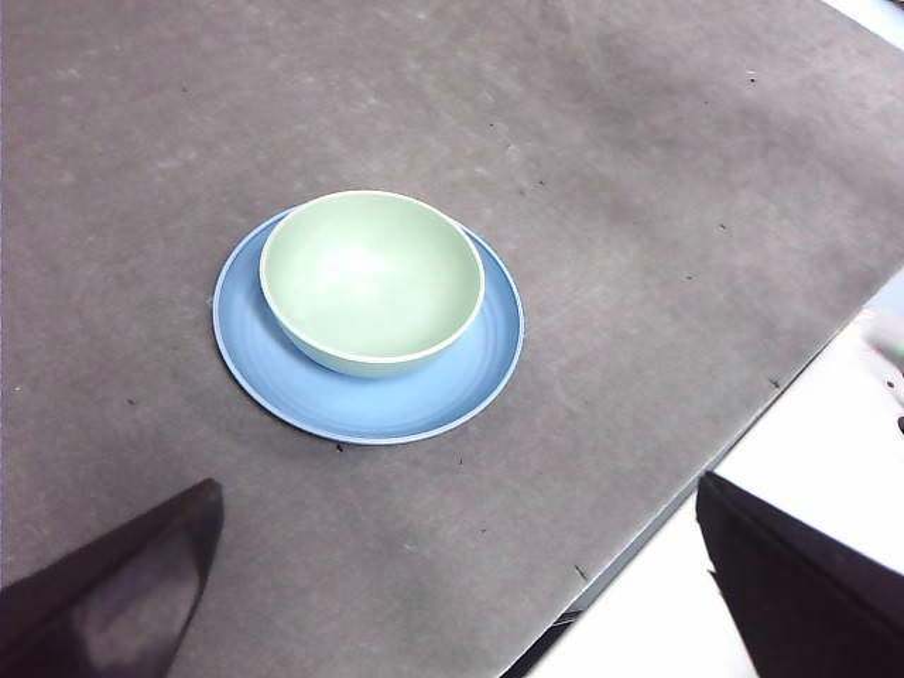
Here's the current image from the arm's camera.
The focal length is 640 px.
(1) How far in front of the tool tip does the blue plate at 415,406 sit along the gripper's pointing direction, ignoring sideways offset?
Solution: 0.259 meters
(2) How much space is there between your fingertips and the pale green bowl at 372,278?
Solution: 0.353 meters
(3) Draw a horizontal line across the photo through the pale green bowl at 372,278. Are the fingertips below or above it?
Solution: below
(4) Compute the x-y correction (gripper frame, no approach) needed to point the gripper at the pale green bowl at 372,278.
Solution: 0.066 meters left and 0.050 meters down
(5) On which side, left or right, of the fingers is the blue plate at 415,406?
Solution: left
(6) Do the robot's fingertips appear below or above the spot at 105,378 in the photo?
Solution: below
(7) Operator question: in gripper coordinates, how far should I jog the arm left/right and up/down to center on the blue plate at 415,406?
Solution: 0.031 meters left and 0.110 meters down
